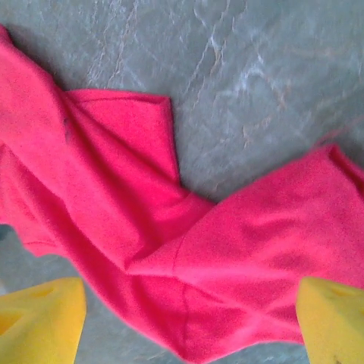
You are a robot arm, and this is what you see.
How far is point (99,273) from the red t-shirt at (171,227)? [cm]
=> 10.8 cm
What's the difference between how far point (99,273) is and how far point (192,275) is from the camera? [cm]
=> 8.3 cm
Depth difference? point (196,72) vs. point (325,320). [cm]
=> 11.5 cm
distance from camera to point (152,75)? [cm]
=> 21.2 cm
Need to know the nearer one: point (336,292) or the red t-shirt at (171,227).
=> point (336,292)
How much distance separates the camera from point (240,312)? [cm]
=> 23.0 cm
